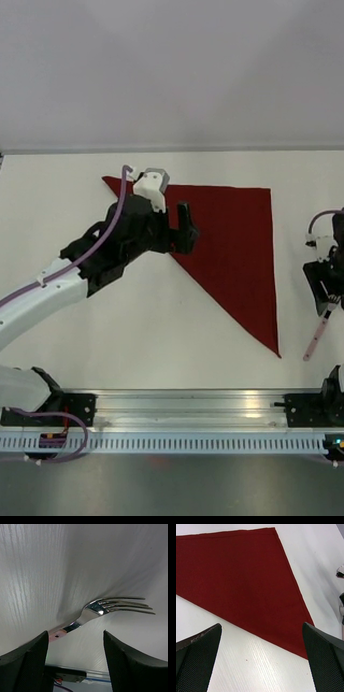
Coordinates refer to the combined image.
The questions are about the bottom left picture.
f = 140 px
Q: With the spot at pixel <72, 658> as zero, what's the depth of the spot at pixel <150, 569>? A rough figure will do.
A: -166mm.
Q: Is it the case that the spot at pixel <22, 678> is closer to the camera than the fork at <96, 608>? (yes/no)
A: Yes.
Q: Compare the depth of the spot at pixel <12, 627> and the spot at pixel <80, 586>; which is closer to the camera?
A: The spot at pixel <80, 586>.
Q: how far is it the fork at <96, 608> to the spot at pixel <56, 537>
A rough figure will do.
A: 75mm.
